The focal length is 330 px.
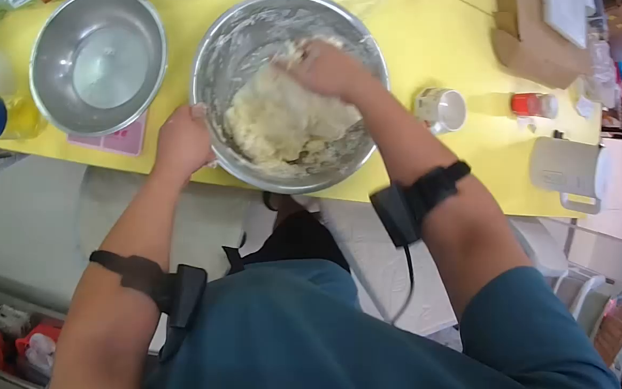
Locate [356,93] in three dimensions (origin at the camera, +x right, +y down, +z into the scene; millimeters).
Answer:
(57, -120, 380)

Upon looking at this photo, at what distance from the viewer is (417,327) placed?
0.75 m

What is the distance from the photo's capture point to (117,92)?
472mm

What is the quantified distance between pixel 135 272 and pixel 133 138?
0.31 m

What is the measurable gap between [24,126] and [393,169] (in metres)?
0.62

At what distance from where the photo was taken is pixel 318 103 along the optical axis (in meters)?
0.49

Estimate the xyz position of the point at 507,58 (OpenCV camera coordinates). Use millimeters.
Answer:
(514, -317, 674)

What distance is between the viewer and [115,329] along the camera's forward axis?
0.807 ft

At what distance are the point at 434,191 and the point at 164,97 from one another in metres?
0.45

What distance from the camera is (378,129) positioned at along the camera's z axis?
37.7 cm

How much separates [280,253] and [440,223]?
1002 mm

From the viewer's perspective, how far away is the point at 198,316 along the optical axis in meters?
0.30

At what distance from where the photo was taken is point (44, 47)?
341mm

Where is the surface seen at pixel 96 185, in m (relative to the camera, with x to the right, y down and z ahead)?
(-0.461, -0.008, 0.605)

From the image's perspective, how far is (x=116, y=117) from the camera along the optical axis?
434 millimetres

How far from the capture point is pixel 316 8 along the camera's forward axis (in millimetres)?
488
